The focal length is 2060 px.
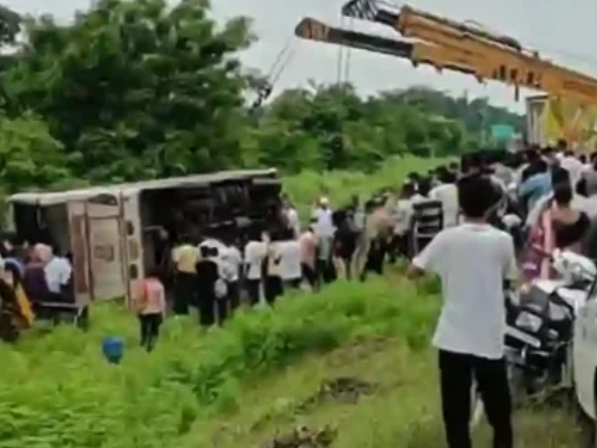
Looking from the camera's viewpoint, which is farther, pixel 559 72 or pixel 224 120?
pixel 224 120

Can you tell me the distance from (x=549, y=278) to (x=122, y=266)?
2197 cm

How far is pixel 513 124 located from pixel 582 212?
55.7 metres

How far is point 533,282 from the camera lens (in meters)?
14.0

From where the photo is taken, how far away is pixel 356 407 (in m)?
16.4

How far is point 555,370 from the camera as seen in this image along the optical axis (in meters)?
13.3

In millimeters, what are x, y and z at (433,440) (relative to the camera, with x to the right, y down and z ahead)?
(828, 1329, 12641)

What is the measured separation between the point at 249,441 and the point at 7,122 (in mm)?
27724

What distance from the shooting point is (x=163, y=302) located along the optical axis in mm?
27806

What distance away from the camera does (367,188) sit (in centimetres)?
5060

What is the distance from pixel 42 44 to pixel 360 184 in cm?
983

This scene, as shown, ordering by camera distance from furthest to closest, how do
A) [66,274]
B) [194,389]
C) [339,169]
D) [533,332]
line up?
[339,169] > [66,274] > [194,389] > [533,332]

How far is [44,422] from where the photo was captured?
20.1m

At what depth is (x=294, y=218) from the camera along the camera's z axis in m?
35.4

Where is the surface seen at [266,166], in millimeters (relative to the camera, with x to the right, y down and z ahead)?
(-827, -1475, 52916)

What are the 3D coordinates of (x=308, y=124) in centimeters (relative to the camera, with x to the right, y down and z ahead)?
(30, -308, 6380)

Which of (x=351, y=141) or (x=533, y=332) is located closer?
(x=533, y=332)

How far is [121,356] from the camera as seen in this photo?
25.9 m

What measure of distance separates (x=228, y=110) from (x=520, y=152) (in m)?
15.2

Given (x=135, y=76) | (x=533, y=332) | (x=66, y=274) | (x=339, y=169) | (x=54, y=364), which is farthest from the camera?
(x=339, y=169)

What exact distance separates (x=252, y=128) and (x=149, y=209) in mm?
14615

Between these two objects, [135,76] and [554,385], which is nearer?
[554,385]

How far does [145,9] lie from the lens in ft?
151
